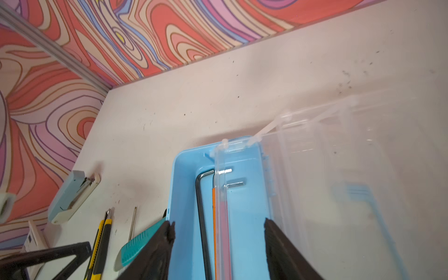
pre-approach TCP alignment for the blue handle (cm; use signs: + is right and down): [-15.4, 21.9]
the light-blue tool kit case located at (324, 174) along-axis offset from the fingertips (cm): 12.6
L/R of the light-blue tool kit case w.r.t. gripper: right
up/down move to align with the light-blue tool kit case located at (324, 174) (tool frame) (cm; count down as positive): 6.3
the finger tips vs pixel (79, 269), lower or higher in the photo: higher
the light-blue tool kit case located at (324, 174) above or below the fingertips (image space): above
